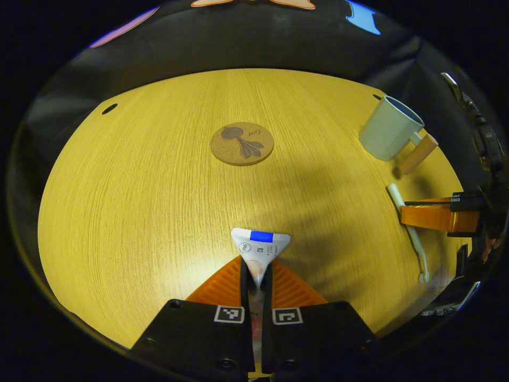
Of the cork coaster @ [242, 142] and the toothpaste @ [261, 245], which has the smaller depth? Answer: the toothpaste
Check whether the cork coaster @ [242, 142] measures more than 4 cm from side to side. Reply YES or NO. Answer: YES
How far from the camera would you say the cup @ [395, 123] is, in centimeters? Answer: around 15.0 cm
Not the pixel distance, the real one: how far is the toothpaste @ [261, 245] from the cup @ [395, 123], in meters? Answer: around 0.233 m
